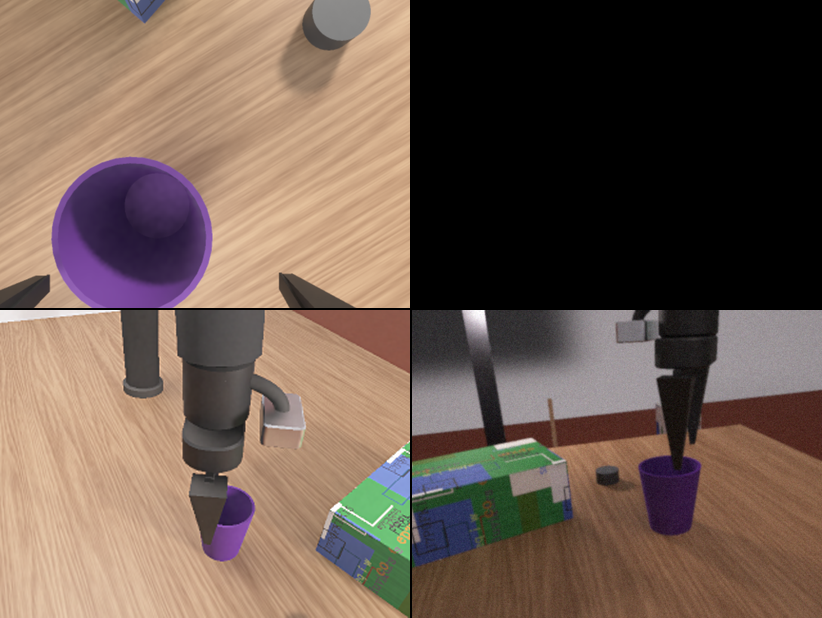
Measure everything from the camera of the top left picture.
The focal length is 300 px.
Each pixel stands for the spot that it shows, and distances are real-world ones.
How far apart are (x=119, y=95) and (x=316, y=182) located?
0.157 meters

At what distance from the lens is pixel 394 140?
221 mm

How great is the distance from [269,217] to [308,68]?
11.2 centimetres

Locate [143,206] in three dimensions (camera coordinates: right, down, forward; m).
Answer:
(-0.044, 0.038, 0.217)

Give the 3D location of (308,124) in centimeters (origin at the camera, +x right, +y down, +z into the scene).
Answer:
(7.5, -2.1, 22.0)

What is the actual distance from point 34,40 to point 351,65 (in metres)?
0.233

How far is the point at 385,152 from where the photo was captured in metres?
0.221

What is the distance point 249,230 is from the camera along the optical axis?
222 millimetres

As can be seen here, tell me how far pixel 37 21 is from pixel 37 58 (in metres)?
0.027

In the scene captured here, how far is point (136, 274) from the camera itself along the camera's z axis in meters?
0.171

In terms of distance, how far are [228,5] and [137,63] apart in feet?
0.260

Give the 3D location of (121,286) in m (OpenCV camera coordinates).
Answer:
(-0.043, 0.069, 0.158)

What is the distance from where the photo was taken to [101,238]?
178 mm

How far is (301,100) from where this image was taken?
220mm

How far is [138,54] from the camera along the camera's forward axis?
218mm

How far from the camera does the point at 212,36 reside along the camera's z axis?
8.60 inches

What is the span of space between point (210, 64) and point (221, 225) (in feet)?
0.385

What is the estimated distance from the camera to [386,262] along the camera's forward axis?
22.3 cm
